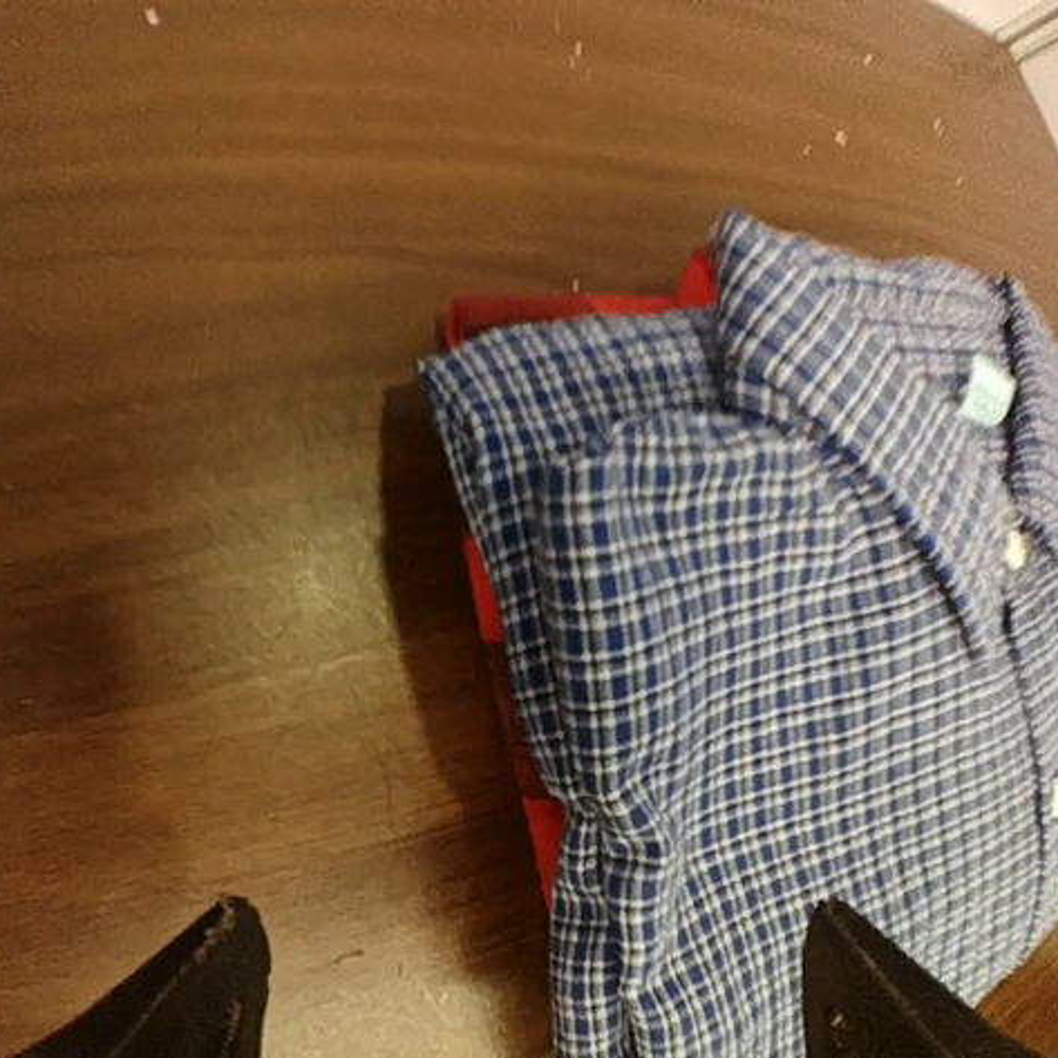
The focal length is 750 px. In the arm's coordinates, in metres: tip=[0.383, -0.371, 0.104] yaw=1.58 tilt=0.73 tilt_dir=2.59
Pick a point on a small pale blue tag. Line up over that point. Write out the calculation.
Small pale blue tag: pixel (987, 401)
Spot straight below the gripper: (375, 834)
Offset right in the picture ≈ 0.148 m
Offset up in the picture ≈ 0.114 m
Picture right, in the arm's axes = (cos(yaw), sin(yaw)) = (cos(1.58), sin(1.58)) = (-0.009, 1.000)
Picture up, in the arm's axes = (-sin(yaw), cos(yaw)) = (-1.000, -0.009)
Move = offset right × picture right + offset up × picture up = 0.148 × (-0.009, 1.000) + 0.114 × (-1.000, -0.009) = (-0.115, 0.147) m
Target = tip + move = (0.383, -0.371) + (-0.115, 0.147) = (0.268, -0.224) m
Length of the move = √((-0.115)² + 0.147²) = 0.187 m
Already lined up (within 0.02 m)? 0.187 ≥ 0.02, so no
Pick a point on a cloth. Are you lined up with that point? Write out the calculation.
Cloth: pixel (824, 616)
Spot straight below the gripper: (375, 834)
Offset right in the picture ≈ 0.080 m
Offset up in the picture ≈ 0.051 m
Picture right, in the arm's axes = (cos(yaw), sin(yaw)) = (cos(1.58), sin(1.58)) = (-0.009, 1.000)
Picture up, in the arm's axes = (-sin(yaw), cos(yaw)) = (-1.000, -0.009)
Move = offset right × picture right + offset up × picture up = 0.080 × (-0.009, 1.000) + 0.051 × (-1.000, -0.009) = (-0.052, 0.080) m
Target = tip + move = (0.383, -0.371) + (-0.052, 0.080) = (0.331, -0.291) m
Length of the move = √((-0.052)² + 0.080²) = 0.095 m
Lined up (within 0.02 m)? 0.095 ≥ 0.02, so no
